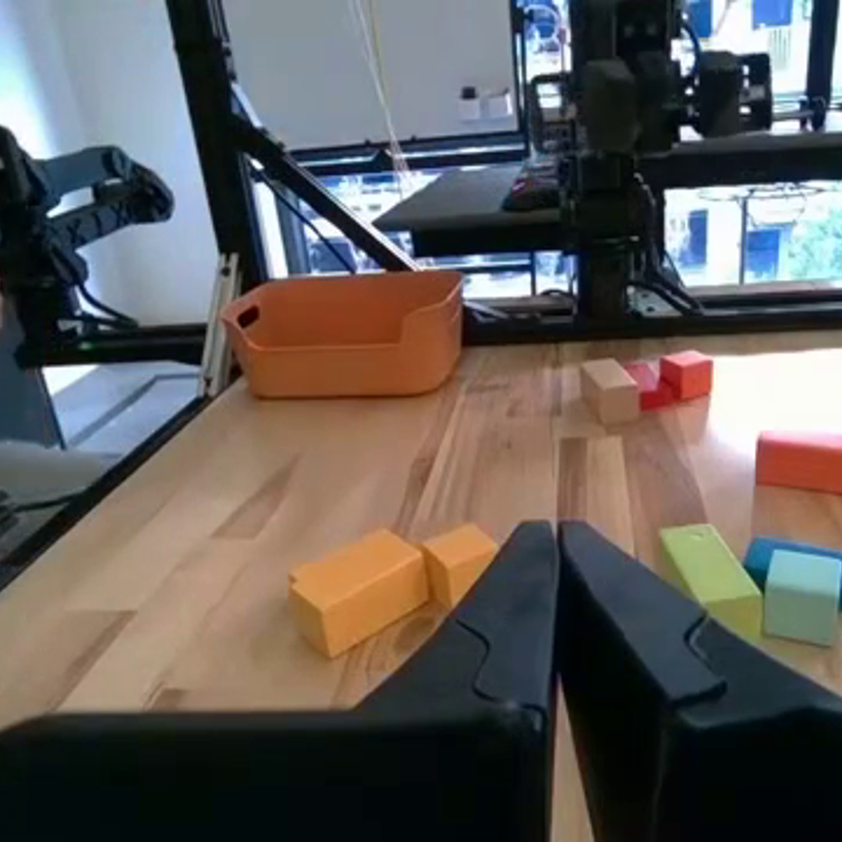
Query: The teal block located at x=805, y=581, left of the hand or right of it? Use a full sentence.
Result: To grasp the teal block located at x=805, y=581, the jaws have to slide right.
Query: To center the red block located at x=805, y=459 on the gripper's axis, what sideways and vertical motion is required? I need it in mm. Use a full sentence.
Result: The alignment correction needed for the red block located at x=805, y=459 in the gripper's own frame is 178 mm right and 124 mm down.
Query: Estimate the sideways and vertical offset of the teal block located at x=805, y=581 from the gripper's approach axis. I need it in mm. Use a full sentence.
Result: The in-plane displacement from the gripper axis to the teal block located at x=805, y=581 amounts to 127 mm right and 126 mm down.
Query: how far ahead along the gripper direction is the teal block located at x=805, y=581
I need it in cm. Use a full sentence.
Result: The approach depth from the fingertips to the teal block located at x=805, y=581 is about 19.1 cm.
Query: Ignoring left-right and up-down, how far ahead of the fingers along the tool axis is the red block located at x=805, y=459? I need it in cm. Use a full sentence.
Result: The forward offset of the red block located at x=805, y=459 from the gripper's fingertips along the tool axis is 32.1 cm.
